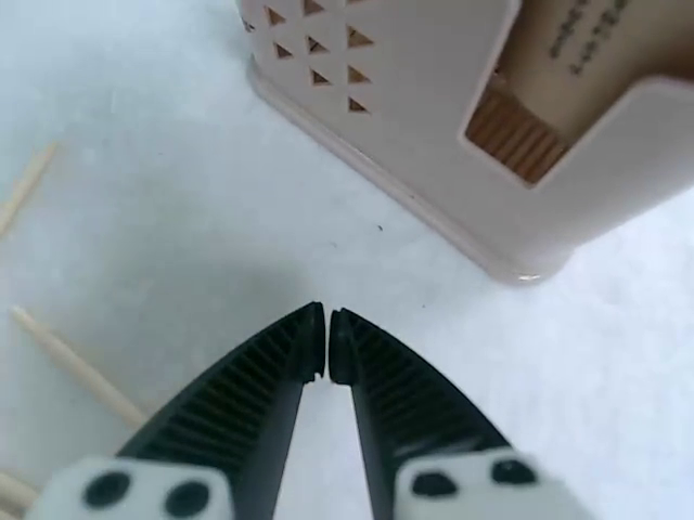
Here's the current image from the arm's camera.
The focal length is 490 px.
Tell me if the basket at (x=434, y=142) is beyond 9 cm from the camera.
Yes
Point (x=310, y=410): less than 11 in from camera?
Yes
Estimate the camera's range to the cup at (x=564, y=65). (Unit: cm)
That's 9.4 cm.
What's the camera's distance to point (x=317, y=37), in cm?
Its depth is about 13.8 cm.
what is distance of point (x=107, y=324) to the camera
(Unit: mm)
173 mm, roughly.
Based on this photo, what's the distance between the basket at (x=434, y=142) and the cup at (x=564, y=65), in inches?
Close to 1.9 in.
